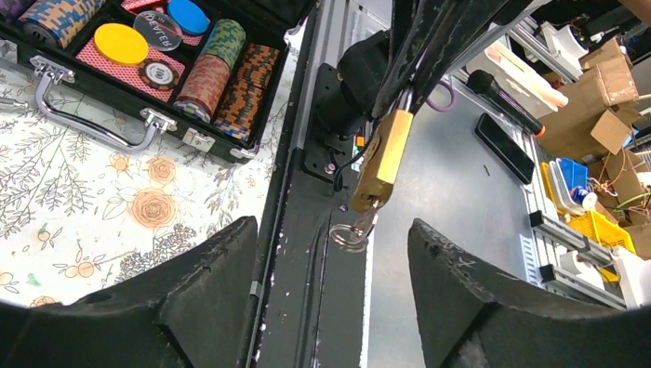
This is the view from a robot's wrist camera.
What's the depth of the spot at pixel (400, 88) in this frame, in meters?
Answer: roughly 0.160 m
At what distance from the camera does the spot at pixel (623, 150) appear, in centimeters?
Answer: roughly 300.4 cm
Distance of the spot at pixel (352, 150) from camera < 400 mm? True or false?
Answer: false
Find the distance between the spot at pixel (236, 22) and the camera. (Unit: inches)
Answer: roughly 19.0 in
